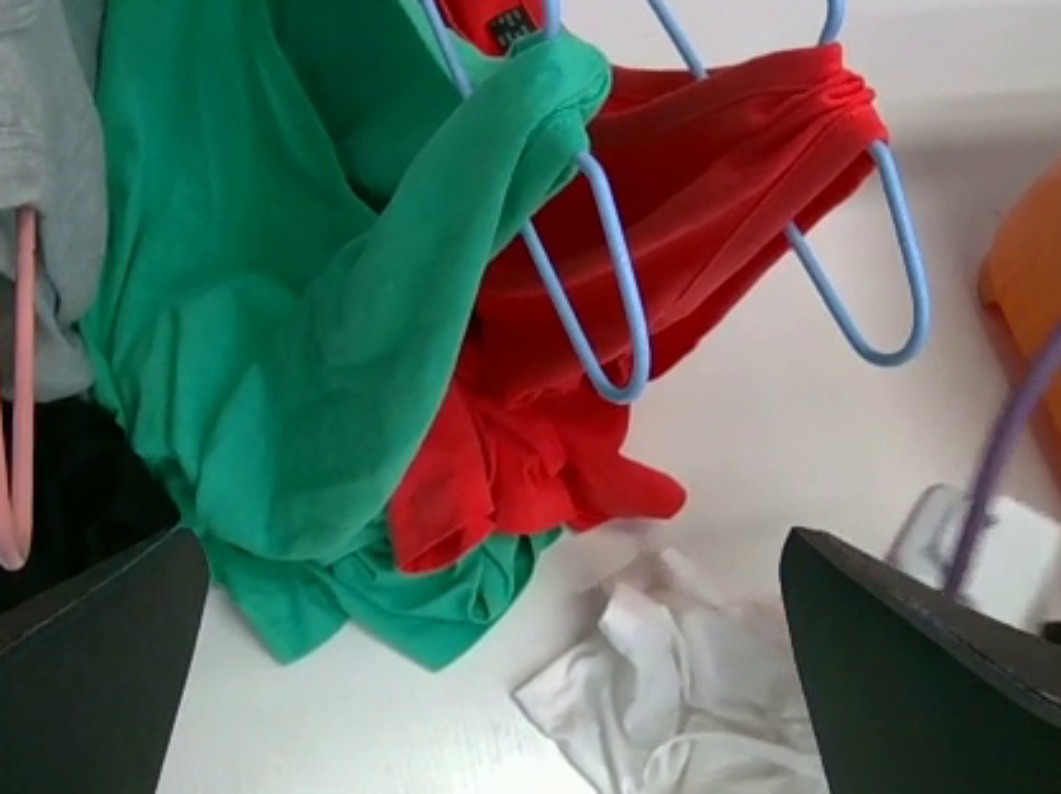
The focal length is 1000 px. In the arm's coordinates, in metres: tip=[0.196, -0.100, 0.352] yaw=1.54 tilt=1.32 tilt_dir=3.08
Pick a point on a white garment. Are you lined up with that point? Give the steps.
White garment: pixel (680, 711)
Spot straight below the gripper: (412, 781)
Offset right in the picture ≈ 0.132 m
Offset up in the picture ≈ 0.035 m
Picture right, in the arm's axes = (cos(yaw), sin(yaw)) = (cos(1.54), sin(1.54)) = (0.031, 1.000)
Picture up, in the arm's axes = (-sin(yaw), cos(yaw)) = (-1.000, 0.031)
Move = offset right · picture right + offset up · picture up = 0.132 · (0.031, 1.000) + 0.035 · (-1.000, 0.031) = (-0.031, 0.133) m
Goal = tip + move = (0.196, -0.100) + (-0.031, 0.133) = (0.165, 0.033) m
Distance to move = √((-0.031)² + 0.133²) = 0.137 m
Lined up (within 0.02 m)? 0.137 ≥ 0.02, so no
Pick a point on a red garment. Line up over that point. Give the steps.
Red garment: pixel (746, 151)
Spot straight below the gripper: (412, 781)
Offset right in the picture ≈ 0.070 m
Offset up in the picture ≈ 0.124 m
Picture right, in the arm's axes = (cos(yaw), sin(yaw)) = (cos(1.54), sin(1.54)) = (0.031, 1.000)
Picture up, in the arm's axes = (-sin(yaw), cos(yaw)) = (-1.000, 0.031)
Move = offset right · picture right + offset up · picture up = 0.070 · (0.031, 1.000) + 0.124 · (-1.000, 0.031) = (-0.122, 0.074) m
Goal = tip + move = (0.196, -0.100) + (-0.122, 0.074) = (0.074, -0.026) m
Distance to move = √((-0.122)² + 0.074²) = 0.143 m
Already lined up (within 0.02 m)? 0.143 ≥ 0.02, so no
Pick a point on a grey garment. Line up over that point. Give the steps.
Grey garment: pixel (6, 19)
Spot straight below the gripper: (412, 781)
Offset right in the picture ≈ -0.095 m
Offset up in the picture ≈ 0.109 m
Picture right, in the arm's axes = (cos(yaw), sin(yaw)) = (cos(1.54), sin(1.54)) = (0.031, 1.000)
Picture up, in the arm's axes = (-sin(yaw), cos(yaw)) = (-1.000, 0.031)
Move = offset right · picture right + offset up · picture up = -0.095 · (0.031, 1.000) + 0.109 · (-1.000, 0.031) = (-0.112, -0.092) m
Goal = tip + move = (0.196, -0.100) + (-0.112, -0.092) = (0.084, -0.192) m
Distance to move = √((-0.112)² + (-0.092)²) = 0.145 m
Already lined up (within 0.02 m)? 0.145 ≥ 0.02, so no
